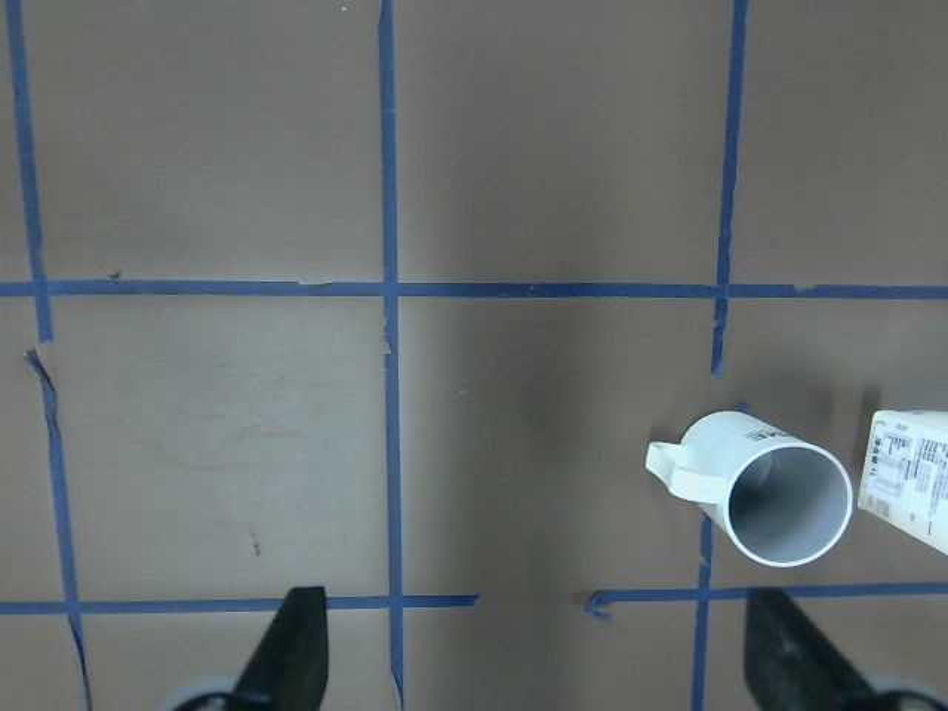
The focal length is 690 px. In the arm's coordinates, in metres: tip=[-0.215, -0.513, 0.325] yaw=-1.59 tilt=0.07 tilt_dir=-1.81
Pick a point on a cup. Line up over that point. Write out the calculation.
Cup: at (772, 488)
Spot straight below the gripper: (468, 378)
Error right in the picture ≈ 0.224 m
Error up in the picture ≈ -0.088 m
Picture right, in the arm's axes = (cos(yaw), sin(yaw)) = (cos(-1.59), sin(-1.59)) = (-0.019, -1.000)
Picture up, in the arm's axes = (-sin(yaw), cos(yaw)) = (1.000, -0.019)
Move = error right × picture right + error up × picture up = 0.224 × (-0.019, -1.000) + (-0.088) × (1.000, -0.019) = (-0.092, -0.222) m
Goal = tip + move = (-0.215, -0.513) + (-0.092, -0.222) = (-0.307, -0.735) m
Length of the move = √((-0.092)² + (-0.222)²) = 0.240 m
Already lined up (within 0.02 m)? 0.240 ≥ 0.02, so no
